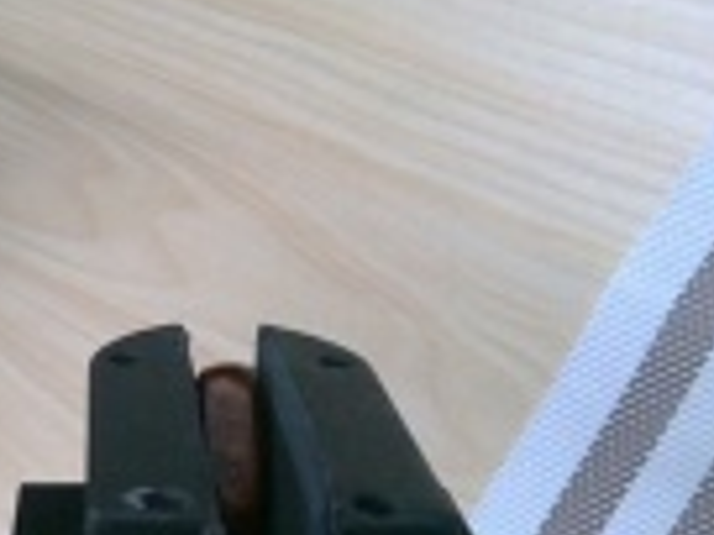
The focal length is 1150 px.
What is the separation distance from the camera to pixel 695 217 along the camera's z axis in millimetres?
269

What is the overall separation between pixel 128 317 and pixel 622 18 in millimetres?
151

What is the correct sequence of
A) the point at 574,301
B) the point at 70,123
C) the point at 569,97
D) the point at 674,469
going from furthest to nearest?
the point at 70,123 → the point at 569,97 → the point at 574,301 → the point at 674,469

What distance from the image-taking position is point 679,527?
24.4 centimetres

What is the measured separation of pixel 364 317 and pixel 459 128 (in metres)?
0.054

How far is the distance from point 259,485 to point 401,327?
0.605 ft

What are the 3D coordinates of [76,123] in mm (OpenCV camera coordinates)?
(-93, -48, 373)

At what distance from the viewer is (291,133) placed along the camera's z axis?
33.0 centimetres

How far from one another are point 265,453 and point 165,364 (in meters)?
0.014

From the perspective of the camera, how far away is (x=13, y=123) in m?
0.388

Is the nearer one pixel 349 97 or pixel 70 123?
pixel 349 97

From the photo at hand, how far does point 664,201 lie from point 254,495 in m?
0.188

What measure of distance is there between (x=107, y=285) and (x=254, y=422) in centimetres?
23.6

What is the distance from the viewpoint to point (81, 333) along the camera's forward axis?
33.5 cm

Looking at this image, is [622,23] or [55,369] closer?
[622,23]

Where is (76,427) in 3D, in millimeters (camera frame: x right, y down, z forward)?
(-81, 46, 321)

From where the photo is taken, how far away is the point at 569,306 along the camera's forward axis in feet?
0.897

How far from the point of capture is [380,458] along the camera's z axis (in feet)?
0.285

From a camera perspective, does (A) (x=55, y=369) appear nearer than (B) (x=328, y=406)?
No

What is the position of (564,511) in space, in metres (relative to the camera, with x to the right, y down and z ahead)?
(0.042, 0.052, 0.255)

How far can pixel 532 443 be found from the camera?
263 mm

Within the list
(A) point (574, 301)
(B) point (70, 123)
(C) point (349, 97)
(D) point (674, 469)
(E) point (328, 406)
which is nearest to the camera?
(E) point (328, 406)

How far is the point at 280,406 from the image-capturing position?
0.099 m
